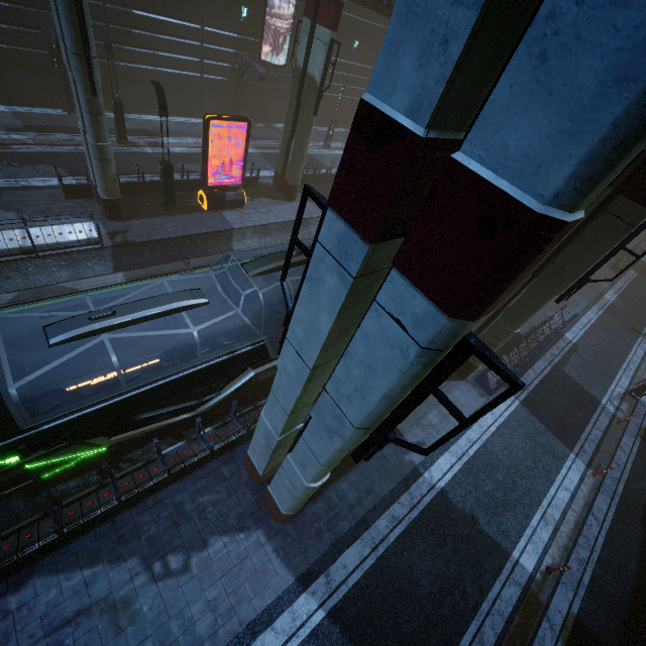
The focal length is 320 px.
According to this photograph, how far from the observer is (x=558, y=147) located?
6.80 feet

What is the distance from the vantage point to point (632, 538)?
1255cm

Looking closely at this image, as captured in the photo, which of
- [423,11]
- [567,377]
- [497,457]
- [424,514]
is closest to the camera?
[423,11]

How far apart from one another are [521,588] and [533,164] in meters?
13.4

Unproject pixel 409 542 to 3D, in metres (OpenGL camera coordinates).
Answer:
(2.71, -6.90, -10.16)

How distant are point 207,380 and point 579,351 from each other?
877 inches

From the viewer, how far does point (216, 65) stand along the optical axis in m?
24.8

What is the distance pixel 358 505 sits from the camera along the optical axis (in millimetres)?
10453

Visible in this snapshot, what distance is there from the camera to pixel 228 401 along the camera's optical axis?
41.0ft

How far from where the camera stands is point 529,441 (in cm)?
1426

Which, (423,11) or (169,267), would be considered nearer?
(423,11)

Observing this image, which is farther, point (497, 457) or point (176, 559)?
point (497, 457)

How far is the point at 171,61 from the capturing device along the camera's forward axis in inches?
905

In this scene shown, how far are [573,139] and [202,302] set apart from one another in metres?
7.99

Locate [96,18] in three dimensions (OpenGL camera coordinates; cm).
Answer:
(-1366, 1834, -1947)

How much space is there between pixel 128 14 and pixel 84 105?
13.8 meters

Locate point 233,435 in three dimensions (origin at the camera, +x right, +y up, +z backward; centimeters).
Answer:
(-271, -341, -980)

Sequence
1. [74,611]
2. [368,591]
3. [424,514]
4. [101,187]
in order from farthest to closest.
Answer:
[101,187] → [424,514] → [368,591] → [74,611]

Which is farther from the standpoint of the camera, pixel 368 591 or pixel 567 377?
pixel 567 377

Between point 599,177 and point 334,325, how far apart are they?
3095 mm

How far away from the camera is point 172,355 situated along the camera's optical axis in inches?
343

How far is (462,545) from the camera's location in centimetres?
1056

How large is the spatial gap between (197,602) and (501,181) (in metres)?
10.6
